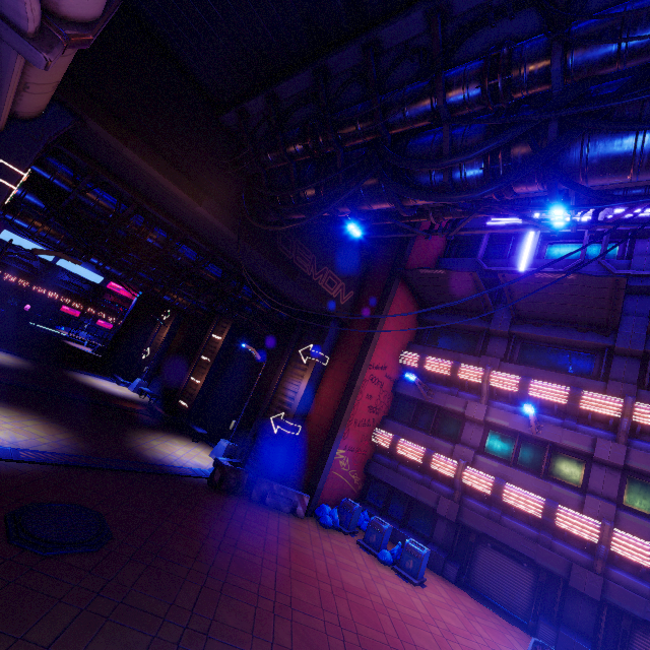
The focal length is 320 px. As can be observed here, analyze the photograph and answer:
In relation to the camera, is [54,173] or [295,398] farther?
[295,398]

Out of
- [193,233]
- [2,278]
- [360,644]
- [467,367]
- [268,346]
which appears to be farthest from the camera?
[2,278]

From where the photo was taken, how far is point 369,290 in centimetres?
1812

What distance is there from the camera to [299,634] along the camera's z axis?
23.7 ft

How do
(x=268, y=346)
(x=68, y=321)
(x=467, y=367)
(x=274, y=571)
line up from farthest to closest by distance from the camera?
1. (x=68, y=321)
2. (x=268, y=346)
3. (x=467, y=367)
4. (x=274, y=571)

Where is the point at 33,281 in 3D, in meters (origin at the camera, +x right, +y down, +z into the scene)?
(-41.13, -6.08, 45.78)

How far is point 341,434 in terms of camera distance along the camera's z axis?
15.6m

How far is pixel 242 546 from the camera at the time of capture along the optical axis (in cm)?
984

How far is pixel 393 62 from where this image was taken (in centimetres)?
716

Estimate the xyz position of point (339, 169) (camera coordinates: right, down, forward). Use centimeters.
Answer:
(41, -435, 908)

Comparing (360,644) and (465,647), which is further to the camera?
(465,647)

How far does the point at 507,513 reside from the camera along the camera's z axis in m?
14.1

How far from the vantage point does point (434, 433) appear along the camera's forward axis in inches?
678

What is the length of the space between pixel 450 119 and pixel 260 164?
657cm

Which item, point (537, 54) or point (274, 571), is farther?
point (274, 571)

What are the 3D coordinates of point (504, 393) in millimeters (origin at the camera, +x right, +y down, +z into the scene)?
(8696, 3326, 15766)

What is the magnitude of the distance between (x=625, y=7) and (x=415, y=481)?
17253 mm

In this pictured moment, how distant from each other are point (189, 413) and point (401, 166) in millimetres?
20124

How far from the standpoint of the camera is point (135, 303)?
121 feet

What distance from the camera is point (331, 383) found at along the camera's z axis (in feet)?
55.7

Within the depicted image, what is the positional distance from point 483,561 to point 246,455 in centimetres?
1187

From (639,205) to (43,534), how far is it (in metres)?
17.7

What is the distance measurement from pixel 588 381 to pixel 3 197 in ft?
68.2
